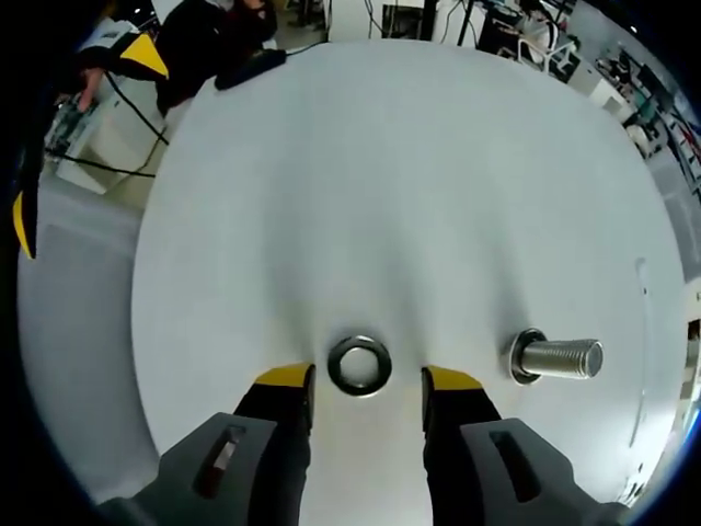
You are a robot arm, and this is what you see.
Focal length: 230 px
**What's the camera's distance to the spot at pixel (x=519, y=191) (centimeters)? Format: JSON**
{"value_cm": 14.9}

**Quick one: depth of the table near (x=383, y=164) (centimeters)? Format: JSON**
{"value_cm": 15.5}

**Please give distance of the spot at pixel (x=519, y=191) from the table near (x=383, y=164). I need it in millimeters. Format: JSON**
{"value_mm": 113}

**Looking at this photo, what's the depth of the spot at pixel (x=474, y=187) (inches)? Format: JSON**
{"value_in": 5.9}

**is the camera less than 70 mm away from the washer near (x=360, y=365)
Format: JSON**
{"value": false}

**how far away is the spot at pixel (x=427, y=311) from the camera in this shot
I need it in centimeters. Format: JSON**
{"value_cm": 12.7}

